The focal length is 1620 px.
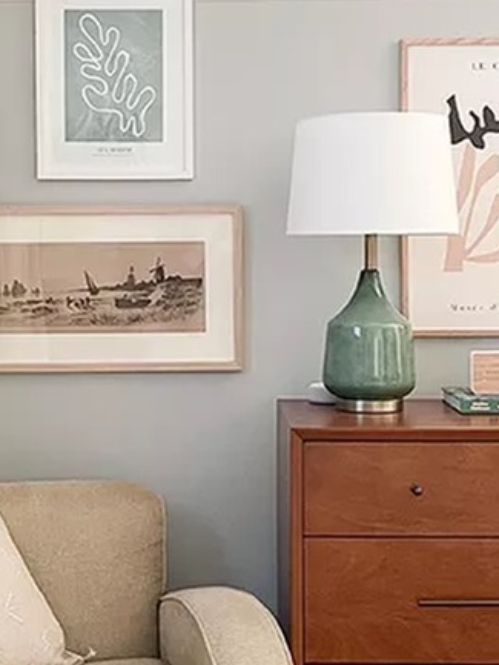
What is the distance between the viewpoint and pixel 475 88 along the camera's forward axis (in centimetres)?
386

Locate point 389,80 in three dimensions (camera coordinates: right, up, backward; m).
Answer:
(0.33, 0.59, -3.87)

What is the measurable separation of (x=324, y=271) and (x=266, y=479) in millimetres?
518

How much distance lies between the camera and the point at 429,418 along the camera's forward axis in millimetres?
3461

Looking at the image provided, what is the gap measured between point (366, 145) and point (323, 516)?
0.77 metres

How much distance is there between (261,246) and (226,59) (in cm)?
45

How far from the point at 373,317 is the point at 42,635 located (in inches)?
37.7

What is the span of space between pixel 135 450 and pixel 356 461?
2.49 feet

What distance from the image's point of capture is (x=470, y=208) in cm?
387

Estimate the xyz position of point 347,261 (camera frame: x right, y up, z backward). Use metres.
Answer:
(0.23, 0.17, -3.88)

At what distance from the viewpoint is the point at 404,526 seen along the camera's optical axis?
330 cm

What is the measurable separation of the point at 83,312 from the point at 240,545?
674mm

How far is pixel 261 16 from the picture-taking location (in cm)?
385

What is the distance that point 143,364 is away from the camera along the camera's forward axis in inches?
151

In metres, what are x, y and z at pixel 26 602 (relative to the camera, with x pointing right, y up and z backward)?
(-0.45, -0.54, -3.25)

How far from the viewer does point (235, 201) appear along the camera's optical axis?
386 centimetres

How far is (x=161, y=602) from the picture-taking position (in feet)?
11.3

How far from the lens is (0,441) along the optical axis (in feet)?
12.7
